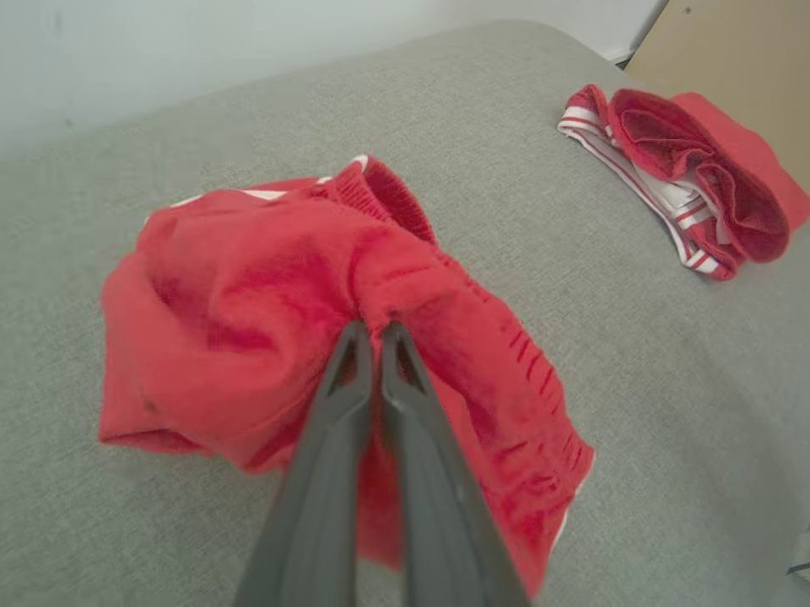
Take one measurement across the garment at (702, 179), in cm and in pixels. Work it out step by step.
Physical size ~ 16.3 cm
Edges: (620, 90), (775, 258)
Apparent size = sqrt((775 - 620)**2 + (258 - 90)**2) = 229 px
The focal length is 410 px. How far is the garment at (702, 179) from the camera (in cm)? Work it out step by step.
Depth = focal length * physical size / apparent size = 410 * 16.3 / 229 = 29.2 cm
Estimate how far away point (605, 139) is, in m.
0.325
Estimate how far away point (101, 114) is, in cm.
41.0
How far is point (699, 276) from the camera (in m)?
0.284
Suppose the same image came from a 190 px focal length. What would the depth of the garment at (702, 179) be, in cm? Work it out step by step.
Depth = focal length * physical size / apparent size = 190 * 16.3 / 229 = 13.5 cm
